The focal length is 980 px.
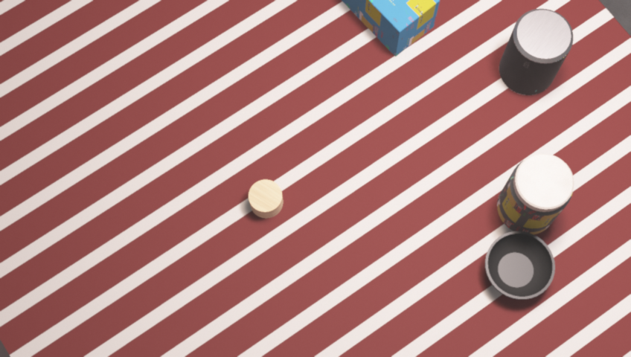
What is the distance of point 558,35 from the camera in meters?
1.203

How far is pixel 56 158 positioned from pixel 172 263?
211mm

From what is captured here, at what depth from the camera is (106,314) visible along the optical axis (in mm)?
1212

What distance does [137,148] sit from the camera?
1.279 m

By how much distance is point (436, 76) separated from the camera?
51.46 inches

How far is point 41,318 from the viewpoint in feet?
3.974

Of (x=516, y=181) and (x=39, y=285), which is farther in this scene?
(x=39, y=285)

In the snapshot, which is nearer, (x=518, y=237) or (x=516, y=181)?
(x=516, y=181)

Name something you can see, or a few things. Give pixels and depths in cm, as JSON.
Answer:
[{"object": "cylinder", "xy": [266, 198], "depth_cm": 122.6}, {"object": "bowl", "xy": [519, 265], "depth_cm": 122.3}]

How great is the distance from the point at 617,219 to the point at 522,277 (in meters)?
0.146

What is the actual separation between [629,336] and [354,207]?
37.2 cm

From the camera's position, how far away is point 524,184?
3.739 feet

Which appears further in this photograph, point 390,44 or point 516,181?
point 390,44

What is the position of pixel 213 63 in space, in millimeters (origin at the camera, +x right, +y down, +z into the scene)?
(-137, -154, 1315)

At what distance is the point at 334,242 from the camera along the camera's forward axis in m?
1.238

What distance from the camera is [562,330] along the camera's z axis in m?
1.202

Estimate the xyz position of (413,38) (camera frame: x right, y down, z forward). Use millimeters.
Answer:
(130, -187, 1305)

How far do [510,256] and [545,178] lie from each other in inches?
5.19
